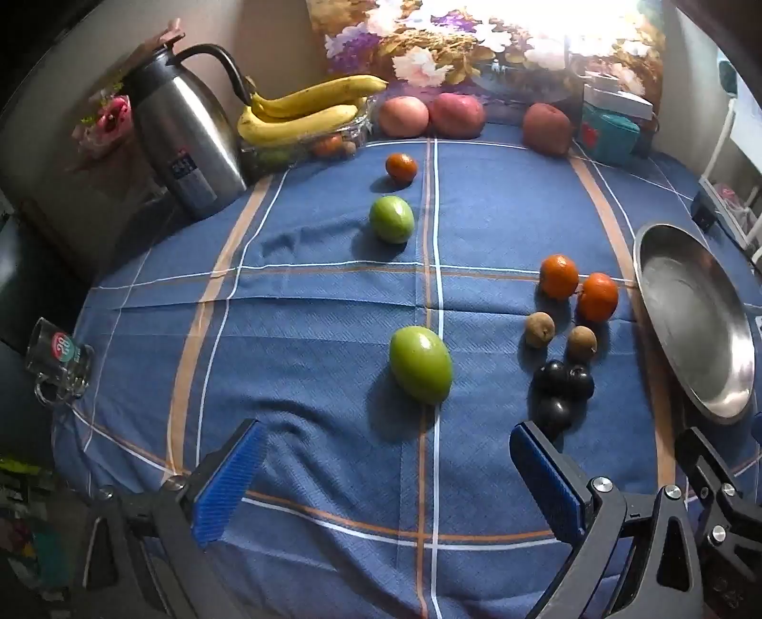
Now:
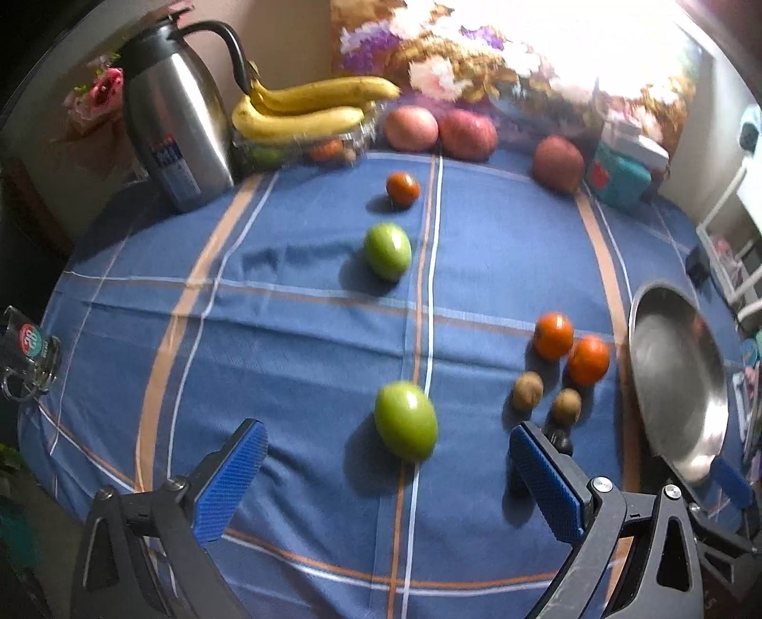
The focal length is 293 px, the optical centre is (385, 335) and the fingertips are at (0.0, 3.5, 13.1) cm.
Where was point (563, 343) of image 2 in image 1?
[568, 280]
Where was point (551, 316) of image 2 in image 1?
[554, 258]
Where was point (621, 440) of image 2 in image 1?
[646, 377]
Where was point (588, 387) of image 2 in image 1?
[602, 324]
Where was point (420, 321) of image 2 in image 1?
[429, 278]
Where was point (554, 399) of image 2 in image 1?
[568, 336]
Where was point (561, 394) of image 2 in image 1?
[574, 331]
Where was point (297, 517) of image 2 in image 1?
[321, 472]
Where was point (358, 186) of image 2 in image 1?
[361, 172]
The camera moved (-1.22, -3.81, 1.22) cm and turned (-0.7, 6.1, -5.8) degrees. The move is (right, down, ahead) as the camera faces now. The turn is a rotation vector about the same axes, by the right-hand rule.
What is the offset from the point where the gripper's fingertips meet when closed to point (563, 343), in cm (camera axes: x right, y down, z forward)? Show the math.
Match in image 1: (568, 280)
Lens distortion: too large to triangulate
Depth by eye ~ 19.5 cm
Right of the camera ~ 13.7 cm
Down from the camera ~ 0.6 cm
From the fingertips = (right, down, depth) - fingertips = (13.7, 0.6, 19.5) - (0.0, 3.5, 13.1) = (13.7, -2.9, 6.4) cm
Is that point where the fingertips would close? no
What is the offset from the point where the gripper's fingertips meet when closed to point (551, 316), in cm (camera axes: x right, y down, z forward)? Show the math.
Match in image 1: (554, 258)
Lens distortion: too large to triangulate
Depth by eye ~ 20.3 cm
Right of the camera ~ 13.0 cm
Down from the camera ~ -1.5 cm
From the fingertips = (right, down, depth) - fingertips = (13.0, -1.5, 20.3) - (0.0, 3.5, 13.1) = (13.0, -5.0, 7.2) cm
Is that point where the fingertips would close? no
